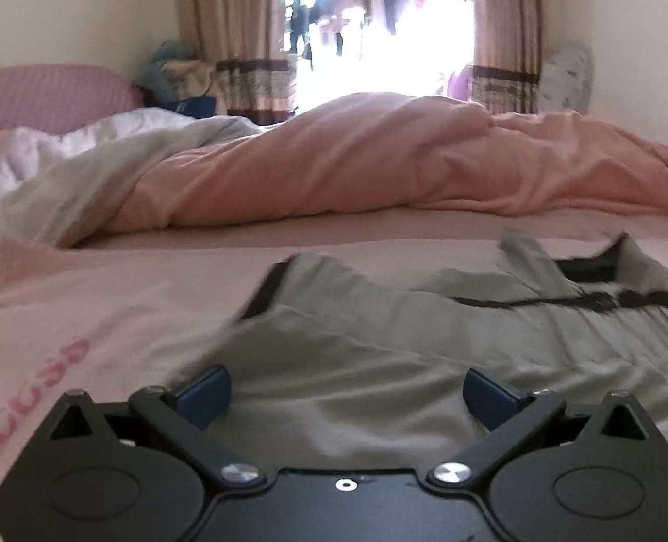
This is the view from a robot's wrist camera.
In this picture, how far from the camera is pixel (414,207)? 51 centimeters
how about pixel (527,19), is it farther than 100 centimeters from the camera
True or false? true
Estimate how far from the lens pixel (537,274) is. 23 centimeters
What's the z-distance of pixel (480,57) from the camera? 214 centimeters
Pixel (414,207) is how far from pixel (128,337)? 41 centimeters
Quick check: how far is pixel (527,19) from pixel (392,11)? 109 centimeters
